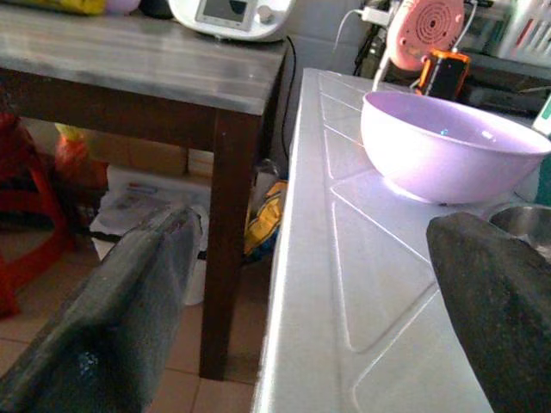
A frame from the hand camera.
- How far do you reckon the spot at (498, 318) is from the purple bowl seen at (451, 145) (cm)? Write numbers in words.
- Eighteen centimetres
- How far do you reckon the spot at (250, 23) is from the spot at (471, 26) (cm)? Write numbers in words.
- Forty-five centimetres
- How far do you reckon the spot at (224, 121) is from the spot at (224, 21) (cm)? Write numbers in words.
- Forty centimetres
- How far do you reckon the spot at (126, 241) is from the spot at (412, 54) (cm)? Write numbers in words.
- Seventy-two centimetres
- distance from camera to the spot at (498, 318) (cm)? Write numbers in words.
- Seven centimetres
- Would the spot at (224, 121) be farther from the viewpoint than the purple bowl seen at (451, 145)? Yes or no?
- Yes
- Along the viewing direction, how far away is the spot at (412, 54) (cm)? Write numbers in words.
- Sixty-six centimetres
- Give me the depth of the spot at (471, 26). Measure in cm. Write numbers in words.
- Sixty-nine centimetres
